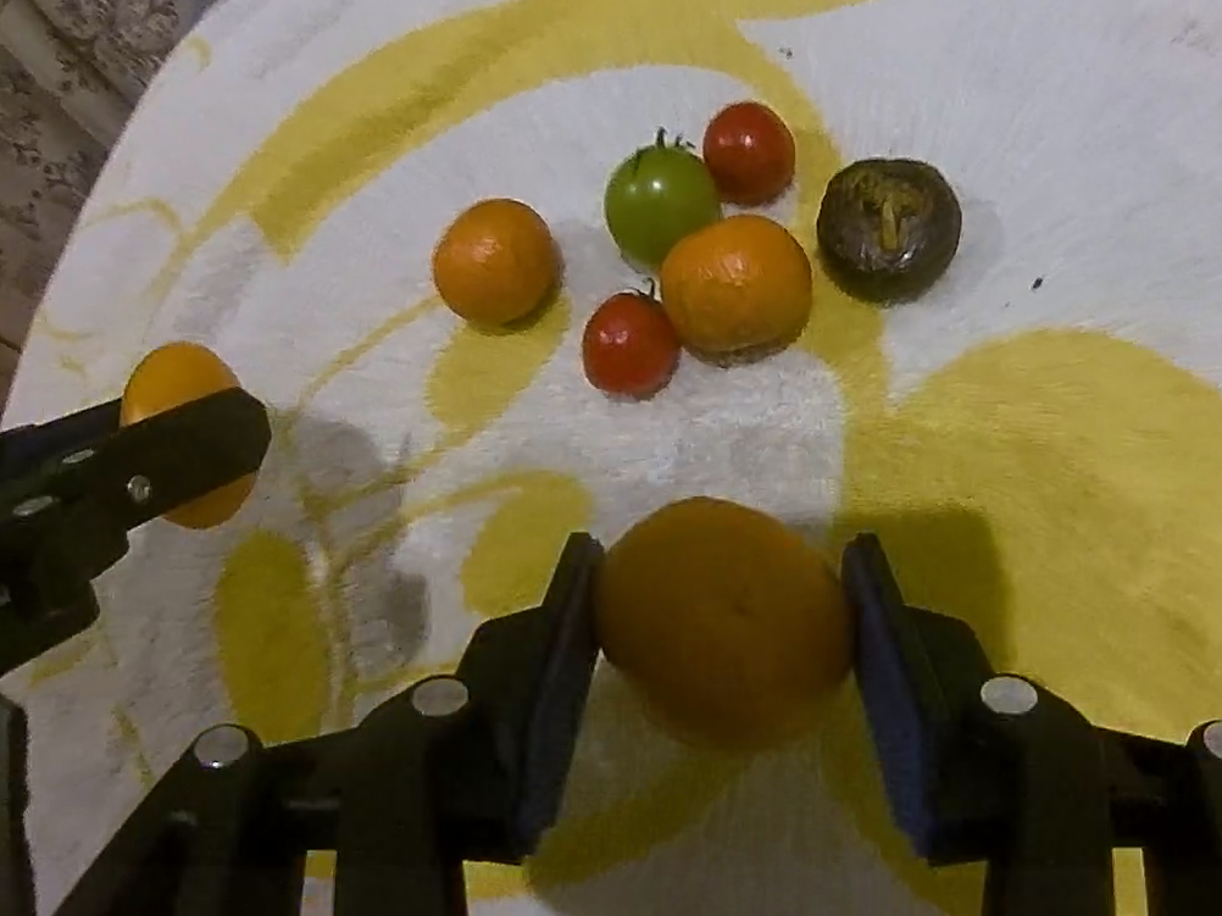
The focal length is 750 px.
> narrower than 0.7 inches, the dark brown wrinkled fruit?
No
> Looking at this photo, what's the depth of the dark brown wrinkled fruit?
Around 7.2 inches
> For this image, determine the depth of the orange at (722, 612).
Around 3.9 inches
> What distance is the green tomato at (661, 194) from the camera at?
Around 7.8 inches
